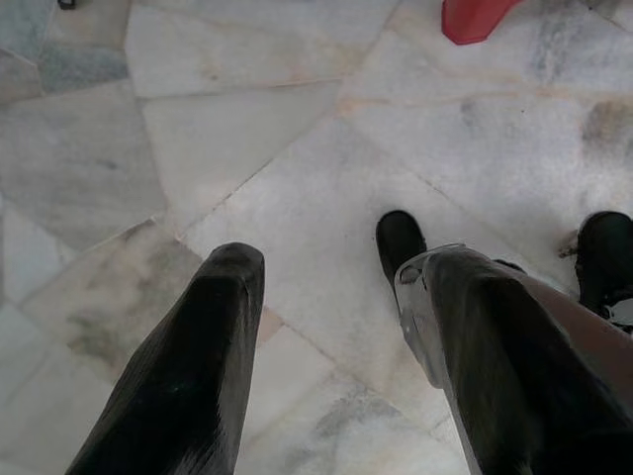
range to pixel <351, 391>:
0.674 m
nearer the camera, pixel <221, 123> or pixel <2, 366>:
Pixel <221, 123>
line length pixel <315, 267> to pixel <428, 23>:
0.414 m
